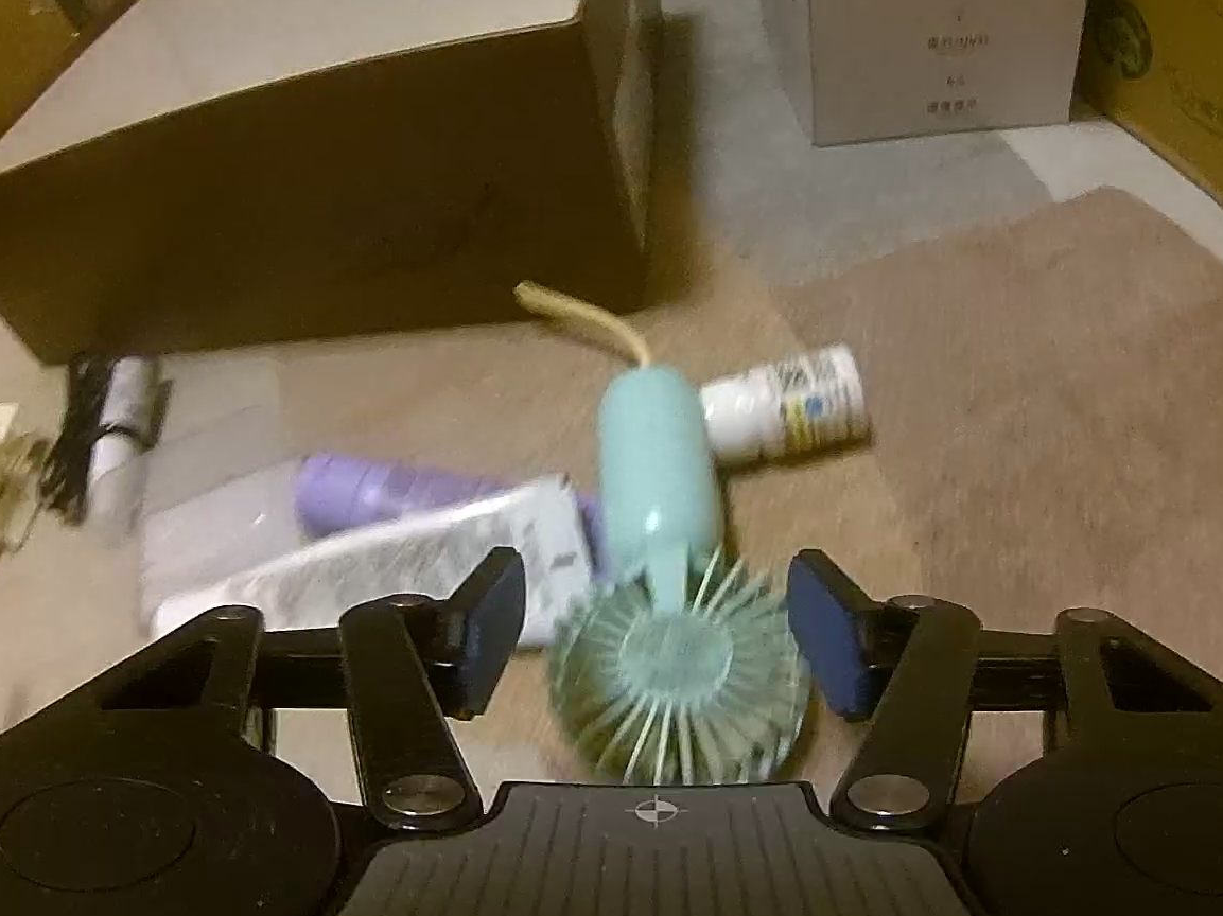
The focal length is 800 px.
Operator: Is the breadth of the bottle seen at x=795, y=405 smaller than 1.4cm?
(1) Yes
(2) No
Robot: 2
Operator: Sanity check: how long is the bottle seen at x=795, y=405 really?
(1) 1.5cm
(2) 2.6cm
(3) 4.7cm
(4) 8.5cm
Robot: 3
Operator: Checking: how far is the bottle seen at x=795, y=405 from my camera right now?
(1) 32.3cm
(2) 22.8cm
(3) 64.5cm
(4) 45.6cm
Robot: 2
